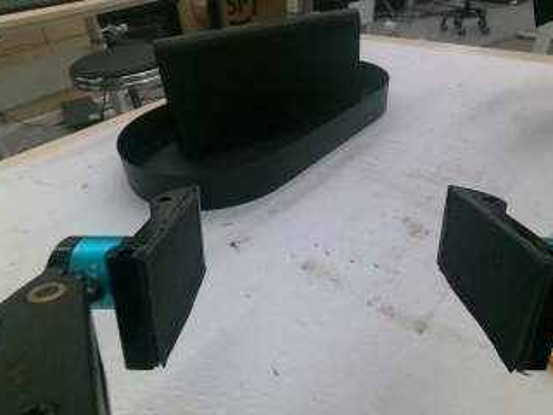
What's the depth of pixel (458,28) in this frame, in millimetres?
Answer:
3011
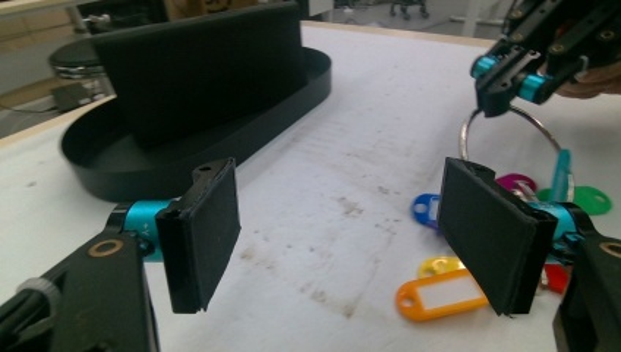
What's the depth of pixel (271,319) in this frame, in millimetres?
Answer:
162
